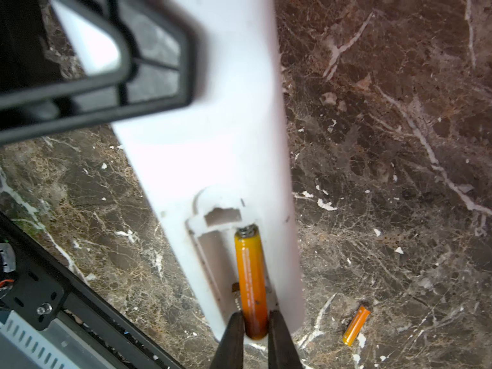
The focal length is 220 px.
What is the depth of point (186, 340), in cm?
26.1
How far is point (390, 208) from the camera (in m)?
0.221
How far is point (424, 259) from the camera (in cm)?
22.1
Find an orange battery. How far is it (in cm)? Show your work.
Pixel: (352, 332)
Endpoints: (345, 343), (365, 308)
Size in pixels = √((365 − 345)² + (343 − 308)²) = 40 px
Physical size ≈ 4.1 cm
Distance = focal length × physical size / size in pixels = 220 × 4.1 / 40 = 22.5 cm
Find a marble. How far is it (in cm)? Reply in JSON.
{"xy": [422, 89], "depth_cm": 20.9}
